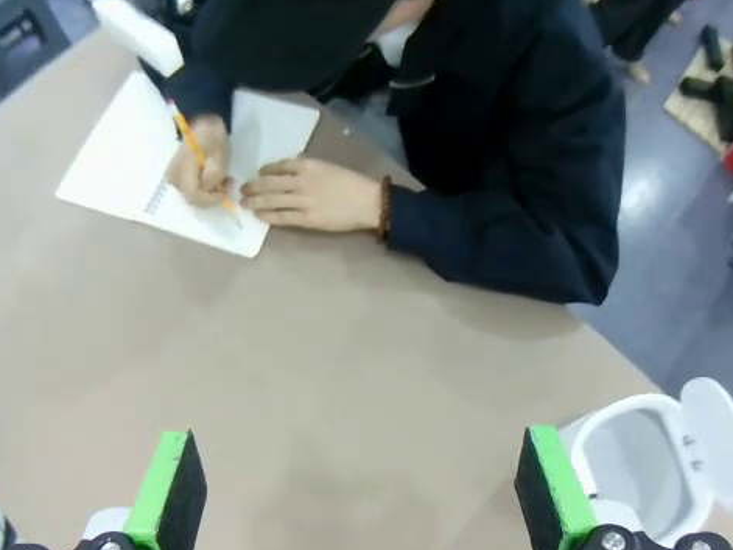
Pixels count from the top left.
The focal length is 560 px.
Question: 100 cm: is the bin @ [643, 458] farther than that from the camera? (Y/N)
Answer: N

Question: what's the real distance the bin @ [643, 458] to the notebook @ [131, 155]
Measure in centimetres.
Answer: 67.1

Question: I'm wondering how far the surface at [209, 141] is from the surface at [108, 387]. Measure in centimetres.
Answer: 28.0

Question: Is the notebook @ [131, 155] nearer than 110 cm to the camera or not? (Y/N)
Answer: Y

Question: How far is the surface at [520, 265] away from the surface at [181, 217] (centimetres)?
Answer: 37.5

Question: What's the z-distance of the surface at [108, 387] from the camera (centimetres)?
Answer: 54.0

